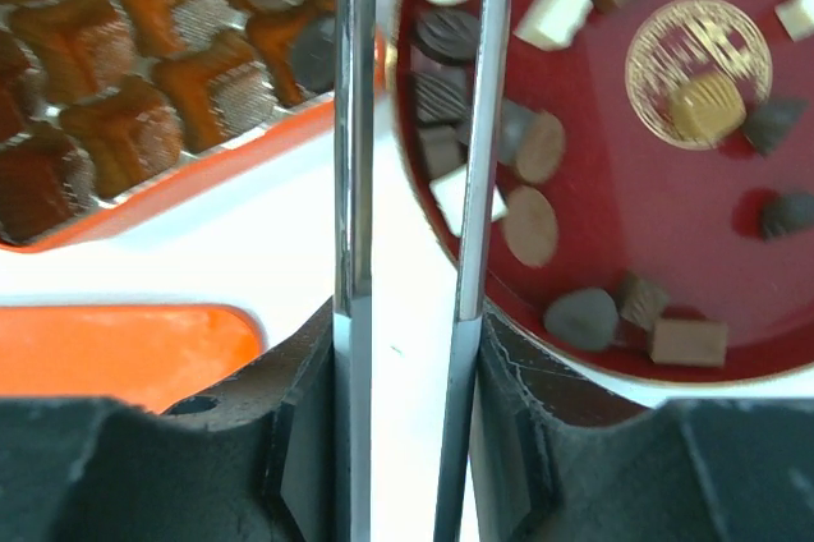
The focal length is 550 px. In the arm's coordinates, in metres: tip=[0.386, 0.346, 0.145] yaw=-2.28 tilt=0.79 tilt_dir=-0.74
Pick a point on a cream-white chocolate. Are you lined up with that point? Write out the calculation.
Cream-white chocolate: pixel (552, 21)
Spot straight below the gripper: (400, 244)
Gap right in the image ≈ 0.067 m
Gap up in the image ≈ 0.102 m
Image right, in the arm's axes = (cos(yaw), sin(yaw)) = (cos(-2.28), sin(-2.28)) = (-0.651, -0.759)
Image up, in the arm's axes = (-sin(yaw), cos(yaw)) = (0.759, -0.651)
Move = gap right × image right + gap up × image up = 0.067 × (-0.651, -0.759) + 0.102 × (0.759, -0.651) = (0.034, -0.117) m
New position = tip + move = (0.386, 0.346) + (0.034, -0.117) = (0.420, 0.229) m
Distance to move = √(0.034² + (-0.117)²) = 0.122 m
Lined up (within 0.02 m)? 0.122 ≥ 0.02, so no
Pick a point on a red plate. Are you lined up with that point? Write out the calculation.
Red plate: pixel (657, 202)
Spot straight below the gripper: (400, 244)
Gap right in the image ≈ 0.128 m
Gap up in the image ≈ 0.021 m
Image right, in the arm's axes = (cos(yaw), sin(yaw)) = (cos(-2.28), sin(-2.28)) = (-0.651, -0.759)
Image up, in the arm's axes = (-sin(yaw), cos(yaw)) = (0.759, -0.651)
Move = gap right × image right + gap up × image up = 0.128 × (-0.651, -0.759) + 0.021 × (0.759, -0.651) = (-0.067, -0.111) m
New position = tip + move = (0.386, 0.346) + (-0.067, -0.111) = (0.319, 0.235) m
Distance to move = √((-0.067)² + (-0.111)²) = 0.130 m
Lined up (within 0.02 m)? 0.130 ≥ 0.02, so no
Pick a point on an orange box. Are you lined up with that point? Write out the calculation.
Orange box: pixel (82, 123)
Spot straight below the gripper: (400, 244)
Gap right in the image ≈ -0.138 m
Gap up in the image ≈ 0.057 m
Image right, in the arm's axes = (cos(yaw), sin(yaw)) = (cos(-2.28), sin(-2.28)) = (-0.651, -0.759)
Image up, in the arm's axes = (-sin(yaw), cos(yaw)) = (0.759, -0.651)
Move = gap right × image right + gap up × image up = -0.138 × (-0.651, -0.759) + 0.057 × (0.759, -0.651) = (0.133, 0.068) m
New position = tip + move = (0.386, 0.346) + (0.133, 0.068) = (0.519, 0.414) m
Distance to move = √(0.133² + 0.068²) = 0.149 m
Lined up (within 0.02 m)? 0.149 ≥ 0.02, so no
